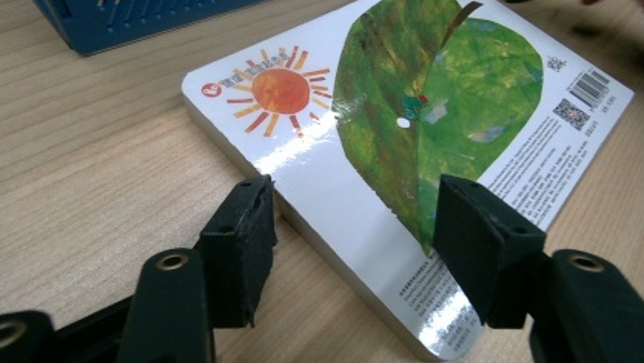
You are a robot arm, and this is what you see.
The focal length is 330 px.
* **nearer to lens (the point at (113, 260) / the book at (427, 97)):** the point at (113, 260)
